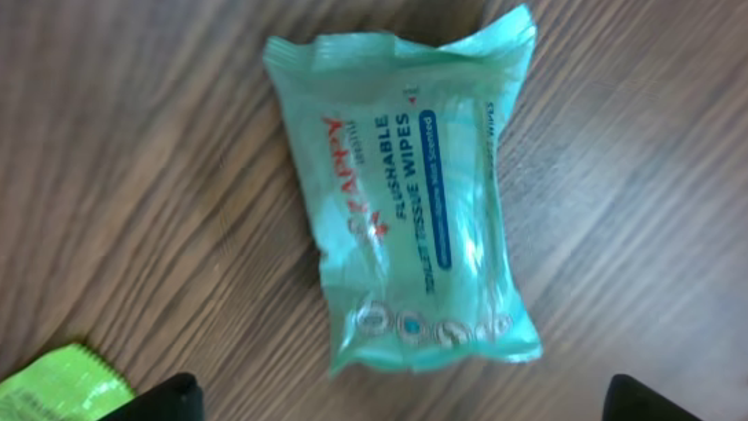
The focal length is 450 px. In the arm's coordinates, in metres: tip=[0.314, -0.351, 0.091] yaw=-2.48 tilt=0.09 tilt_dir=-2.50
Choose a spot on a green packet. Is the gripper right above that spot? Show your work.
Green packet: at (399, 103)
Going straight down, the gripper lands at: (377, 255)
Gap right in the image ≈ 0.007 m
Gap up in the image ≈ 0.051 m
Image right, in the arm's axes = (cos(yaw), sin(yaw)) = (cos(-2.48), sin(-2.48)) = (-0.789, -0.614)
Image up, in the arm's axes = (-sin(yaw), cos(yaw)) = (0.614, -0.789)
Move = gap right * image right + gap up * image up = 0.007 * (-0.789, -0.614) + 0.051 * (0.614, -0.789) = (0.026, -0.045) m
New position = tip + move = (0.314, -0.351) + (0.026, -0.045) = (0.340, -0.396) m
Length of the move = sqrt(0.026^2 + (-0.045)^2) = 0.052 m
Lined up (within 0.02 m)? 0.052 >= 0.02, so no
